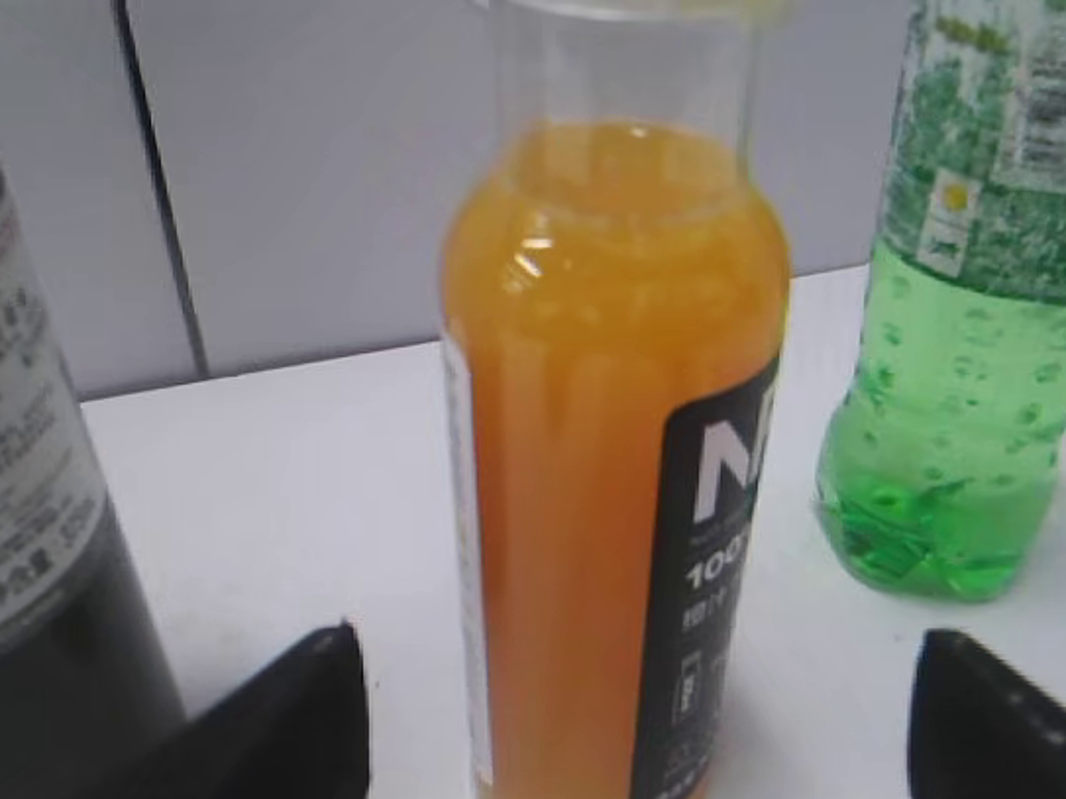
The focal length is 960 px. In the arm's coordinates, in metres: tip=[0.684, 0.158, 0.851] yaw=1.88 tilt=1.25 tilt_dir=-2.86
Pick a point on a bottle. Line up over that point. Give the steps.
Bottle: pixel (1049, 118)
Spot straight below the gripper: below the image
Error right in the image: about 0.074 m
Error up in the image: about 0.111 m
Image right, in the arm's axes = (cos(yaw), sin(yaw)) = (cos(1.88), sin(1.88)) = (-0.304, 0.953)
Image up, in the arm's axes = (-sin(yaw), cos(yaw)) = (-0.953, -0.304)
Move = error right * image right + error up * image up = 0.074 * (-0.304, 0.953) + 0.111 * (-0.953, -0.304) = (-0.128, 0.037) m
New position = tip + move = (0.684, 0.158) + (-0.128, 0.037) = (0.556, 0.195) m
Distance to move = sqrt((-0.128)^2 + 0.037^2) = 0.133 m
Lined up already (within 0.02 m)? 0.133 >= 0.02, so no
